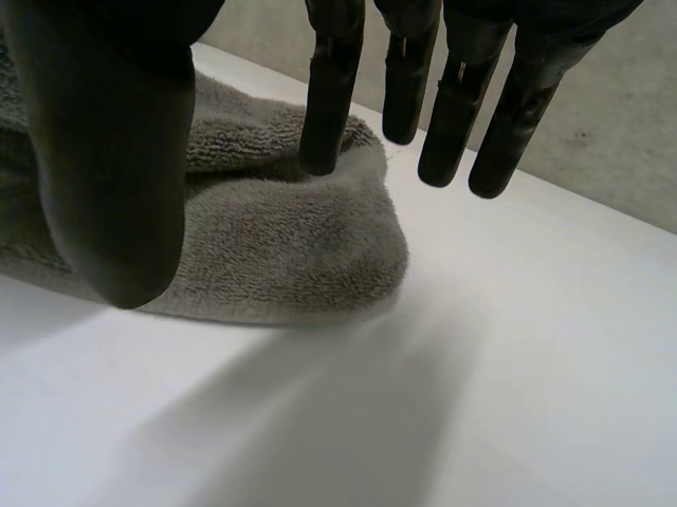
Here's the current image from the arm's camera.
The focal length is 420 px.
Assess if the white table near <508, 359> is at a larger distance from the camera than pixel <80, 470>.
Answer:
yes
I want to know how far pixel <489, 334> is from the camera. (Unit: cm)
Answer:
I'd estimate 31.2 cm.
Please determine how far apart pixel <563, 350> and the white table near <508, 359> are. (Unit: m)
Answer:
Looks like 0.053 m.
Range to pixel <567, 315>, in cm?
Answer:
Estimated at 35.0 cm.
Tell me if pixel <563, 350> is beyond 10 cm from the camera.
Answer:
yes
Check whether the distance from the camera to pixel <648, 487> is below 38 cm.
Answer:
yes
